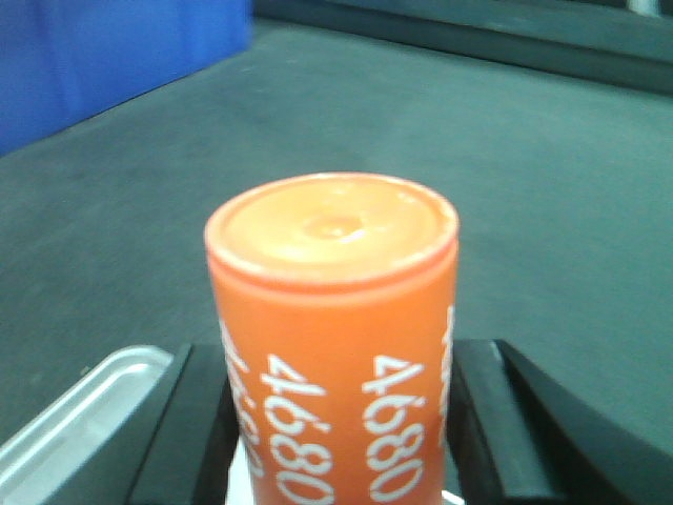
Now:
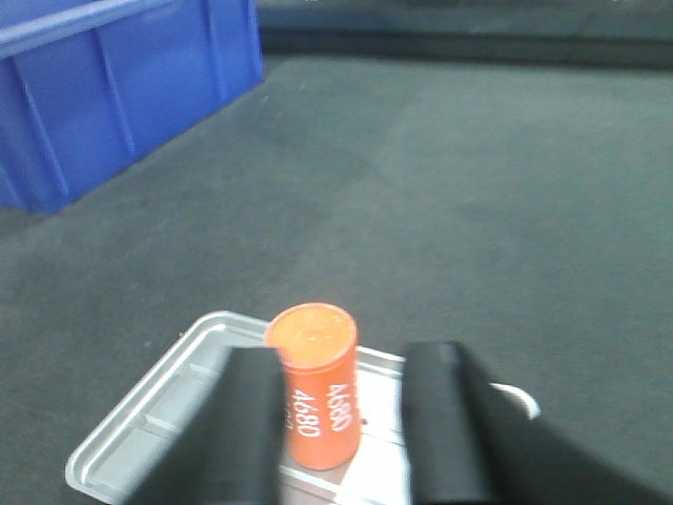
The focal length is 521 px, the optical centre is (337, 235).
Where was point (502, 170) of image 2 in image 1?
[516, 195]
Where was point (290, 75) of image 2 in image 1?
[281, 46]
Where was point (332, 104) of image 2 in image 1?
[325, 87]
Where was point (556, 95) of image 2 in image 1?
[578, 113]
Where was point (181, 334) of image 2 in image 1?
[84, 372]
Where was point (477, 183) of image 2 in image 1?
[487, 207]
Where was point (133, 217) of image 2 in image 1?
[59, 192]
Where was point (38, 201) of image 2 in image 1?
out of view
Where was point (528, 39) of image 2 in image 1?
[551, 45]
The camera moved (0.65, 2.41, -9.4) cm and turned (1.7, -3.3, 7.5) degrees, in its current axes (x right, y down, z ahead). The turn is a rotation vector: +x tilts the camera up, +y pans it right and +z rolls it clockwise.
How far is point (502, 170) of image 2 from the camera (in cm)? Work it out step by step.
Same point in image 1: (516, 195)
Lens distortion: small
Corrected for the turn = (516, 195) rotated by (-1.7, 3.3, -7.5) degrees = (544, 184)
Disparity in x = 544 - 502 = 42 px
Pixels from centre = 544 - 337 = 207 px
Depth = (focal length × move right - pixels from centre × move ahead) / disparity = (521 × 0.65 - 207 × (-9.4)) / 42 = (338.65 - (-1945.8)) / 42 = 2284.45 / 42 = 54.4 cm
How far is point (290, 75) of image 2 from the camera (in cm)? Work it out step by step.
Same point in image 1: (281, 46)
Lens distortion: small
Corrected for the turn = (281, 46) rotated by (-1.7, 3.3, -7.5) degrees = (289, 71)
Disparity in y = 71 - 75 = -4 px, too small to triangulate
Depth ≈ 85.8 cm
